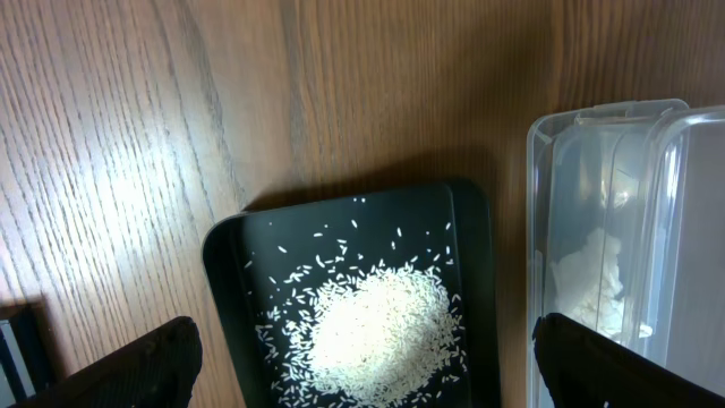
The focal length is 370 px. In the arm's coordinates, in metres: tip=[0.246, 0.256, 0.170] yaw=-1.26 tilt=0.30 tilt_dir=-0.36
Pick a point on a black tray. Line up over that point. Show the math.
Black tray: pixel (416, 210)
Going straight down, the gripper lands at: (318, 195)
Gap right in the picture ≈ 0.074 m
Gap up in the picture ≈ -0.012 m
Picture right, in the arm's axes = (cos(yaw), sin(yaw)) = (cos(-1.26), sin(-1.26)) = (0.306, -0.952)
Picture up, in the arm's axes = (-sin(yaw), cos(yaw)) = (0.952, 0.306)
Move = gap right × picture right + gap up × picture up = 0.074 × (0.306, -0.952) + (-0.012) × (0.952, 0.306) = (0.011, -0.074) m
Goal = tip + move = (0.246, 0.256) + (0.011, -0.074) = (0.257, 0.182) m
Distance to move = √(0.011² + (-0.074)²) = 0.075 m
Lined up before the move (within 0.02 m)? 0.075 ≥ 0.02, so no
